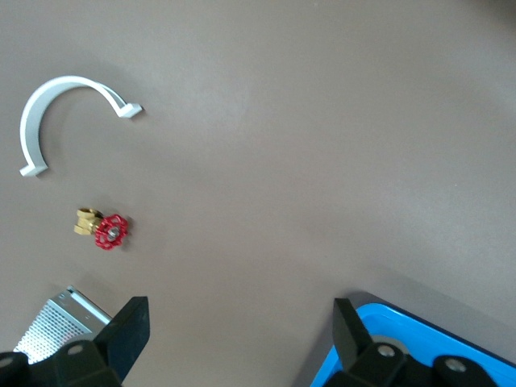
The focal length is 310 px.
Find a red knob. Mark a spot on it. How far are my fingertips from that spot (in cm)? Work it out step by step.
Where the fingertips would meet: at (240, 315), depth ~ 16.4 cm
Red knob: at (111, 230), depth ~ 43.0 cm
Ahead = object depth - fingertip depth = 43.0 - 16.4 = 26.6 cm
Right of the fingertips ~ -19.6 cm
Down from the fingertips ~ -1.6 cm
Distance = sqrt(ahead**2 + right**2 + down**2) = sqrt(26.6**2 + (-19.6)**2 + (-1.6)**2) = 33.1 cm
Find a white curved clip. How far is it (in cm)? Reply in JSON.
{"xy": [56, 86], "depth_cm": 43.5}
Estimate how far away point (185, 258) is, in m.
0.46
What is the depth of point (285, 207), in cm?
43.8
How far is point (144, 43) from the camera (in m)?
0.43
